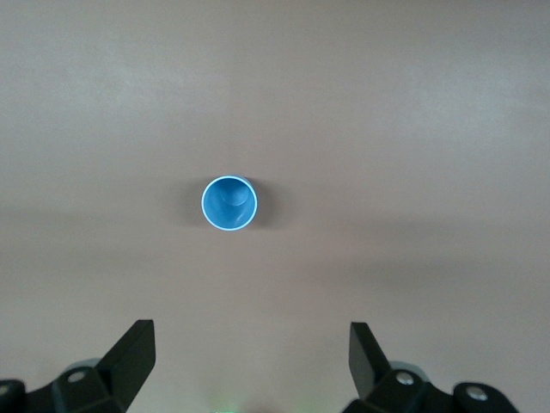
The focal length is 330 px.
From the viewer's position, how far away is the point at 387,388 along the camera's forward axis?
100mm

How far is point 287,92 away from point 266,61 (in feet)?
0.190

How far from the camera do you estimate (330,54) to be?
1.732ft

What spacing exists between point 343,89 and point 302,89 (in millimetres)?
66

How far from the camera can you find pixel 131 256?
0.595 metres

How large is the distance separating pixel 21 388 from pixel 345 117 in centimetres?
52.6

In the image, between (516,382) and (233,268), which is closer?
(233,268)

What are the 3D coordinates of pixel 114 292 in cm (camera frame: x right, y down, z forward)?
(-29.9, 15.5, 60.9)

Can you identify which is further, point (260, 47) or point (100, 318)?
point (100, 318)

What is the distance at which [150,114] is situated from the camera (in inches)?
21.43

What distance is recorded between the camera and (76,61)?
0.526m

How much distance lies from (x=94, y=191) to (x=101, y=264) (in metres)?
0.134

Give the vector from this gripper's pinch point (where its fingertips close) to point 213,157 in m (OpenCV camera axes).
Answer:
(-0.096, -0.145, 0.397)

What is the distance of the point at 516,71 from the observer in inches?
21.12

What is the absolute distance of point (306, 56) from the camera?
52.8cm

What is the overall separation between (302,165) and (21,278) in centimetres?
54.9

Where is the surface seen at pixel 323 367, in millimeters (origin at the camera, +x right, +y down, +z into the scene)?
(91, 313, 647)

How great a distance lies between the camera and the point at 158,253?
0.595 m

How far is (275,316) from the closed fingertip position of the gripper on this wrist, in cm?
48.1

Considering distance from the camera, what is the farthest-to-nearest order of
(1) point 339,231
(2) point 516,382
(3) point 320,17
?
(2) point 516,382 > (1) point 339,231 > (3) point 320,17

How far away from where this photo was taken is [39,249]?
59.0 centimetres

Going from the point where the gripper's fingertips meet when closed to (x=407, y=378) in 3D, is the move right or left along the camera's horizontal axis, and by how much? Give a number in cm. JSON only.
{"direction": "right", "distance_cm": 5.1}

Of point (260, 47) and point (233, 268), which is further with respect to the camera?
point (233, 268)

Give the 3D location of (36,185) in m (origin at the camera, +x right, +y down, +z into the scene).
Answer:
(-0.414, -0.039, 0.566)

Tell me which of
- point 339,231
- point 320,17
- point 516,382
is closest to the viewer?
point 320,17

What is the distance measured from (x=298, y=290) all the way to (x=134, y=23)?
52.1 cm

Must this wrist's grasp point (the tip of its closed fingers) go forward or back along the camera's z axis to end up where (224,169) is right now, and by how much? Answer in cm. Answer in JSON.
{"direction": "forward", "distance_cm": 40.2}
